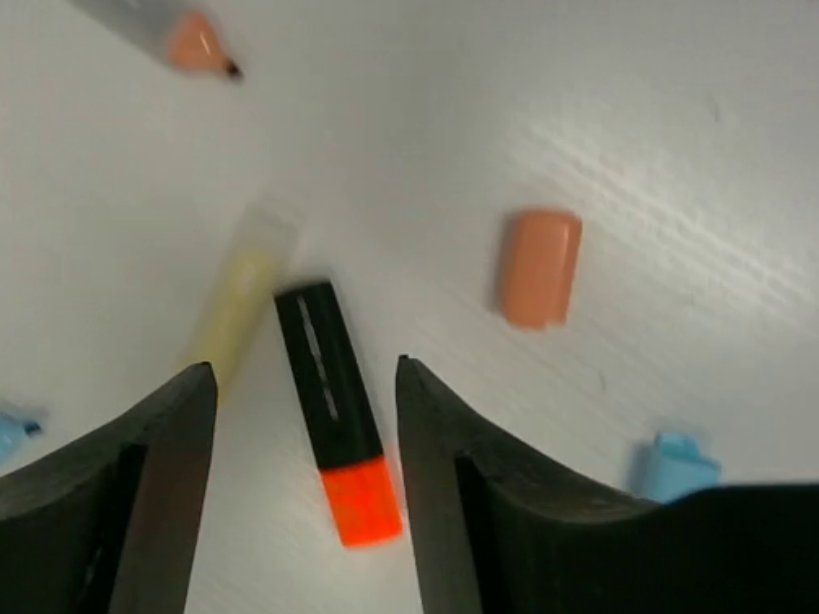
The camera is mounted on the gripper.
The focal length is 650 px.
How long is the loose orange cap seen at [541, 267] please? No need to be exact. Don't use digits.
four centimetres
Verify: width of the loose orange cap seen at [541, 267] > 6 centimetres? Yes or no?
no
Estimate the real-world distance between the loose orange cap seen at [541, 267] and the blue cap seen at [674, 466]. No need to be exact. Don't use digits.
nine centimetres
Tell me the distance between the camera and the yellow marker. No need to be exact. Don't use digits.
twenty-six centimetres
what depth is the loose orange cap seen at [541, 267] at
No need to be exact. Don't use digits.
twenty-three centimetres
